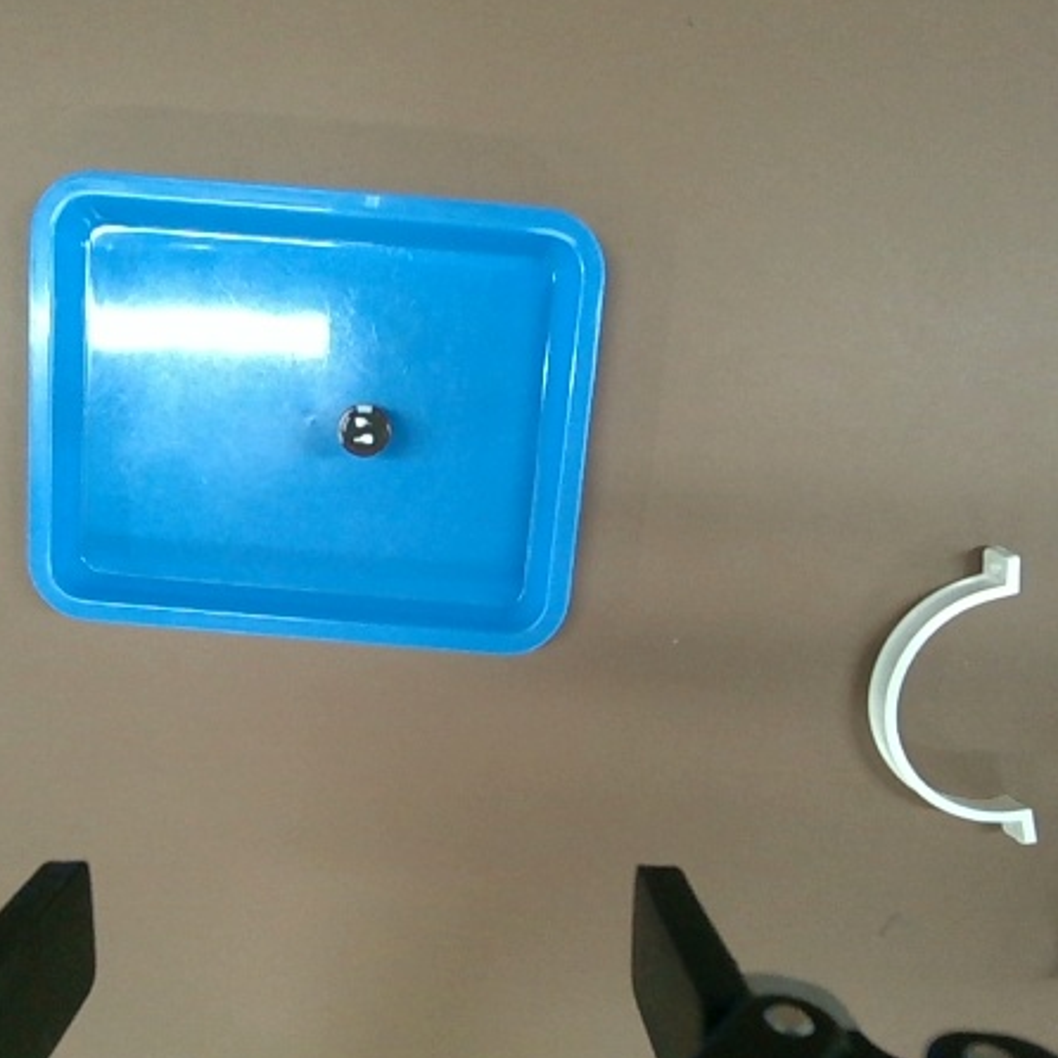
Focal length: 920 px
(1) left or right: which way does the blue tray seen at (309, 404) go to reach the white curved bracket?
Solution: Right.
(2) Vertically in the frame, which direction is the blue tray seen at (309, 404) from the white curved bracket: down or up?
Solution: Up.
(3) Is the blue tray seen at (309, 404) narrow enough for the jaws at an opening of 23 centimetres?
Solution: No.
